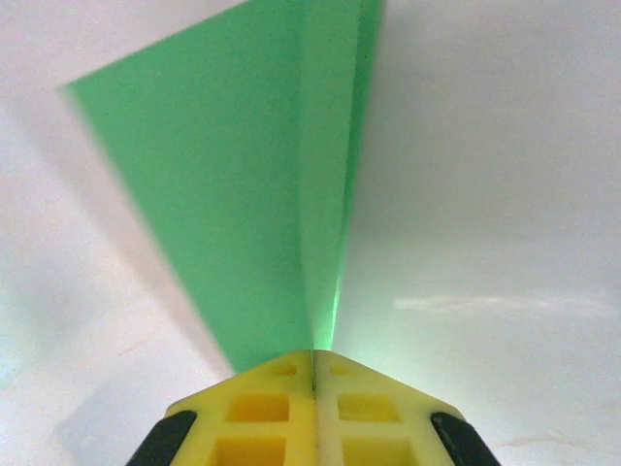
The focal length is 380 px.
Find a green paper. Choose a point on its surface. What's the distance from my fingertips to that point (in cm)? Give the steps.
Where the fingertips would meet: at (314, 369), depth ≈ 9.4 cm
Green paper: at (227, 123), depth ≈ 12.2 cm
Forward = object depth - fingertip depth = 12.2 - 9.4 = 2.8 cm
Right of the fingertips ≈ -2.7 cm
Down from the fingertips ≈ -6.9 cm
Straight-line distance = √(forward² + right² + down²) = √(2.8² + (-2.7)² + (-6.9)²) = 7.9 cm
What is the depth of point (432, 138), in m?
0.101
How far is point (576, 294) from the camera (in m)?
0.102
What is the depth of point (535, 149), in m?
0.093
